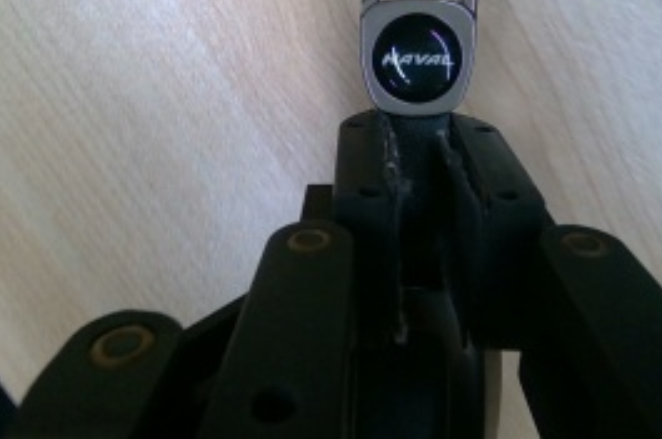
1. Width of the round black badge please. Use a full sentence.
For the round black badge, the width is 0.014 m.
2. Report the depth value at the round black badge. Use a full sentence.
The round black badge lies at roughly 0.087 m from the camera.
